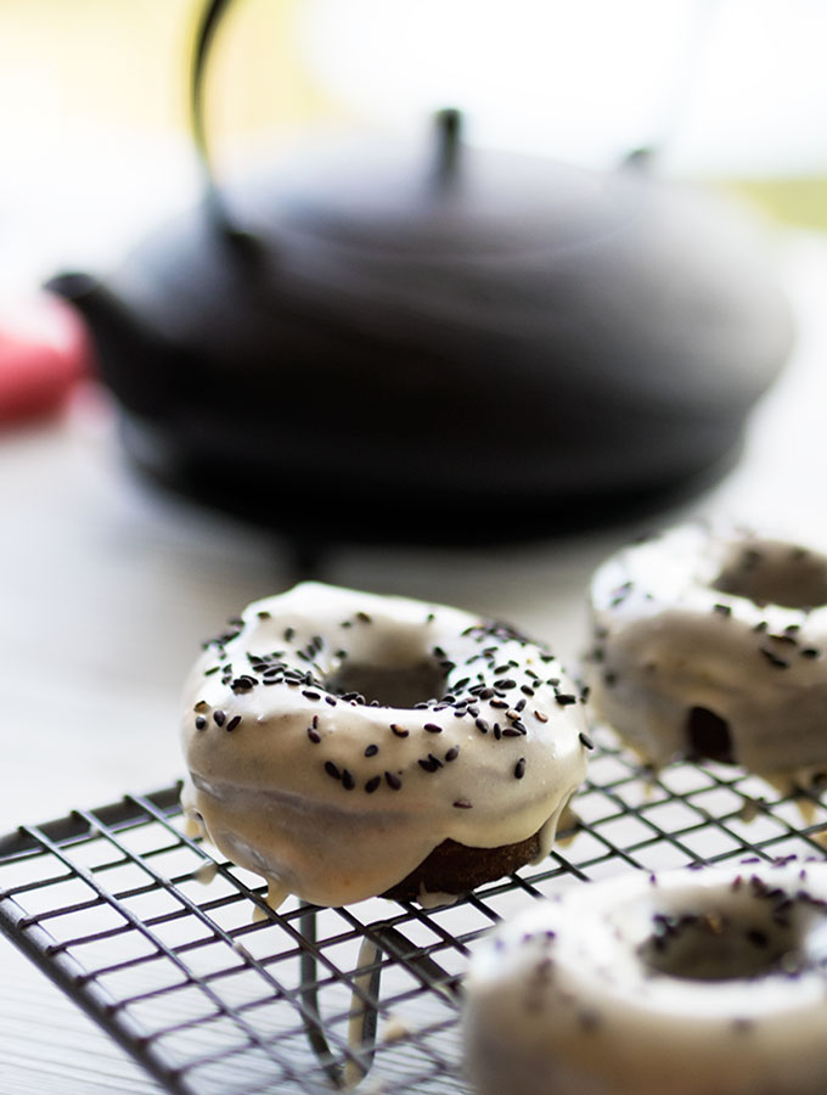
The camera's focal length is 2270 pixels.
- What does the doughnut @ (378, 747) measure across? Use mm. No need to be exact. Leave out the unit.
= 75
